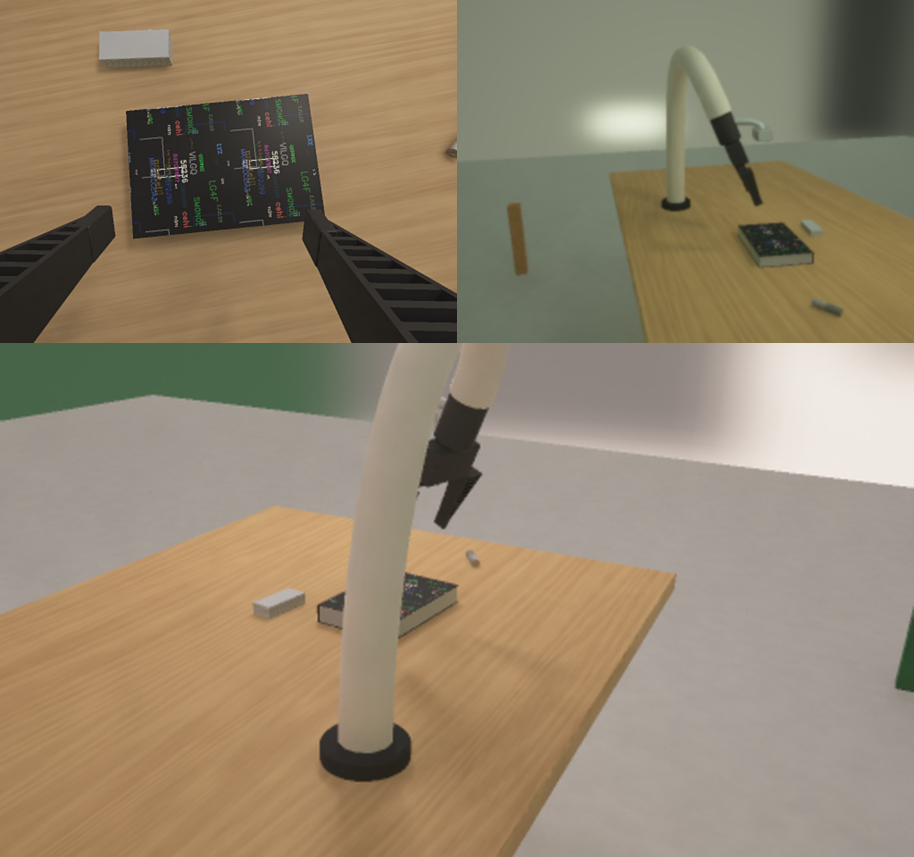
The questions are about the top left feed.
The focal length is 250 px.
[request] What's farther from the viewpoint: the surface at column 417, row 73 or the book near column 221, row 165? Return JSON.
[reply] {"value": "surface at column 417, row 73"}
[request] Could you tell me how far apart the book near column 221, row 165 and the block near column 136, row 48 really are, in m? Return JSON.
[reply] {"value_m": 0.149}
[request] Can you tell how far the surface at column 189, row 281 is from the camera, in m? Return JSON.
[reply] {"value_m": 0.245}
[request] The surface at column 198, row 132 is how far from the surface at column 76, row 217, in m? Return JSON.
[reply] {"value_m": 0.151}
